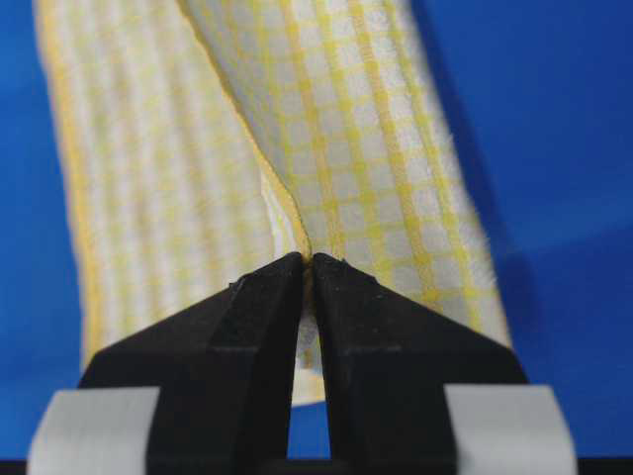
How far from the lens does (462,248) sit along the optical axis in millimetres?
226

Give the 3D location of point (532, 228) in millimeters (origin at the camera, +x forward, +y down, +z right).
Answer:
(231, -7, 79)

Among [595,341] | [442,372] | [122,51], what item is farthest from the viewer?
[122,51]

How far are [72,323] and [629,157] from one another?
219mm

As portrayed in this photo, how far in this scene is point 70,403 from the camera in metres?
0.07

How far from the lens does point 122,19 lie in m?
0.28

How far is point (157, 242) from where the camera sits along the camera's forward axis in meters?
0.25

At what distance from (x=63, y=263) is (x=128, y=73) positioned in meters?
0.08

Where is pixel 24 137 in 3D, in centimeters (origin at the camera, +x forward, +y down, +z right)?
(28.3, -4.8, -12.7)

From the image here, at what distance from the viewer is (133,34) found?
0.27m

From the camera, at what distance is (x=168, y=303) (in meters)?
0.24

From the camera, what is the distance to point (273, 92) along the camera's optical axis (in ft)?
0.81

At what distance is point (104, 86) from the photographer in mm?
271

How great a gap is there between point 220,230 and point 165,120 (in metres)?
0.05

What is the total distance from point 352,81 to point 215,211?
0.239 feet

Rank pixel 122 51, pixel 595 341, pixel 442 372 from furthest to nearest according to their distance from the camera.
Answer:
pixel 122 51
pixel 595 341
pixel 442 372

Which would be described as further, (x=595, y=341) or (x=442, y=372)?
(x=595, y=341)

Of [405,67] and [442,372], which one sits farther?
[405,67]

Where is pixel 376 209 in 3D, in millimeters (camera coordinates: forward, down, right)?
(232, -14, 23)

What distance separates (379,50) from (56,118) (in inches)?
5.49

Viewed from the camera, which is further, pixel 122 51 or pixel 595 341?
pixel 122 51

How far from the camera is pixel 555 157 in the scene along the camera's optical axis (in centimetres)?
23.5

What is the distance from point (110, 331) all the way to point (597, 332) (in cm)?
17.6
